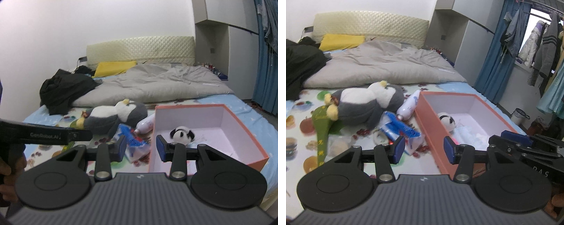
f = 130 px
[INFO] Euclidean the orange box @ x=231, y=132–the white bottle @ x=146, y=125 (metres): 0.4
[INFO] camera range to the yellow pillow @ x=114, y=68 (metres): 1.8
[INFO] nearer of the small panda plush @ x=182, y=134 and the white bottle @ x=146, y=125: small panda plush
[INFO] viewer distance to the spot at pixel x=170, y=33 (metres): 1.8
